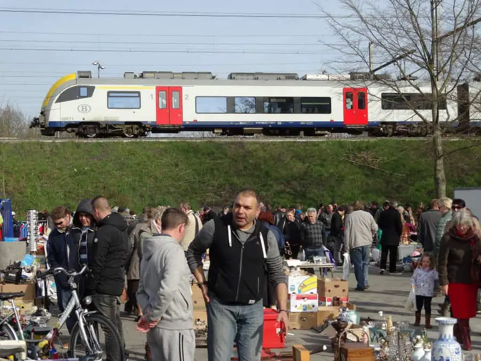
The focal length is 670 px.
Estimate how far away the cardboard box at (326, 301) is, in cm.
1048.4
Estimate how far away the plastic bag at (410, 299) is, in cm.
995.3
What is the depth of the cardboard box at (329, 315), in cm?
987.5
